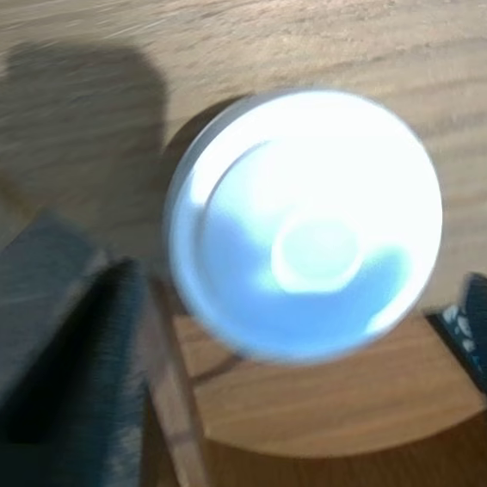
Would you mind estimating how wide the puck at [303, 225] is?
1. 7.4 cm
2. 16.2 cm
1. 7.4 cm
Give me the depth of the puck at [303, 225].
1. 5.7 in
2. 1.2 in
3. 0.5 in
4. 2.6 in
1. 5.7 in
